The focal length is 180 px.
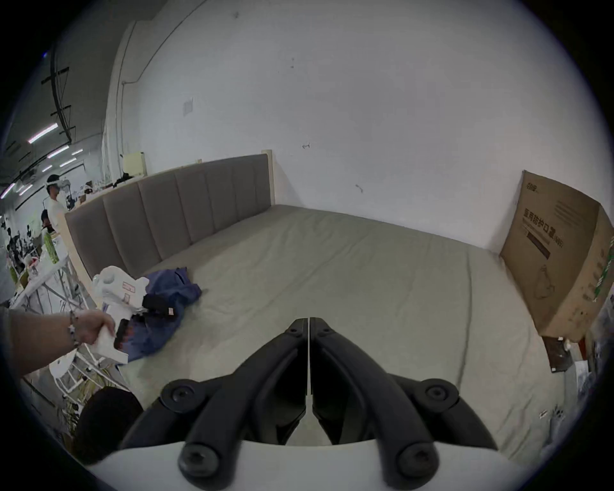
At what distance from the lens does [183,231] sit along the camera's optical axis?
2.269 feet

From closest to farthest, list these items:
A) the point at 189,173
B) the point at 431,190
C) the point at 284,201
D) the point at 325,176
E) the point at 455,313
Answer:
the point at 455,313 < the point at 189,173 < the point at 431,190 < the point at 325,176 < the point at 284,201

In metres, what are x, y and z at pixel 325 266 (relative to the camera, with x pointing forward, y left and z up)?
(0.602, -0.063, -0.068)

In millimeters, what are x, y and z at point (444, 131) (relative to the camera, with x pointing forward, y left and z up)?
(585, -655, 543)

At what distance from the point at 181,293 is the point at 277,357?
504 millimetres

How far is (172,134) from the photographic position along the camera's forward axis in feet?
5.178

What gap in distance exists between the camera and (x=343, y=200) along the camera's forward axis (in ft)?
3.386

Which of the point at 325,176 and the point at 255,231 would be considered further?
the point at 325,176

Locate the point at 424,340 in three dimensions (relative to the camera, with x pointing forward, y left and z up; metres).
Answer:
(0.332, -0.276, -0.223)

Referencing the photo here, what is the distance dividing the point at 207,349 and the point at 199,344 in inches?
1.11

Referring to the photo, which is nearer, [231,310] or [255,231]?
[231,310]

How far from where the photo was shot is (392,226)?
0.893 meters

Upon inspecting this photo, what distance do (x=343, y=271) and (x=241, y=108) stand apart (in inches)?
52.71

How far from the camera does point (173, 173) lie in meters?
0.588

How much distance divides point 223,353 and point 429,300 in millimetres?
556

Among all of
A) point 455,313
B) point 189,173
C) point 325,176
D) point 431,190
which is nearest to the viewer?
point 455,313

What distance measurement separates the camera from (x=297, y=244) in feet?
2.419

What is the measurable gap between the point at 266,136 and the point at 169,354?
125.9 cm

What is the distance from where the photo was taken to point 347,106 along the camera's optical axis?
2.498 ft

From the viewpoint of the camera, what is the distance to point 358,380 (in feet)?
0.175

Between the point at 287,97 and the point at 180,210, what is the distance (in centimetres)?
89.5

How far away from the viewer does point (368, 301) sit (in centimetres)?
45.9

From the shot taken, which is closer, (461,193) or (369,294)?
(369,294)
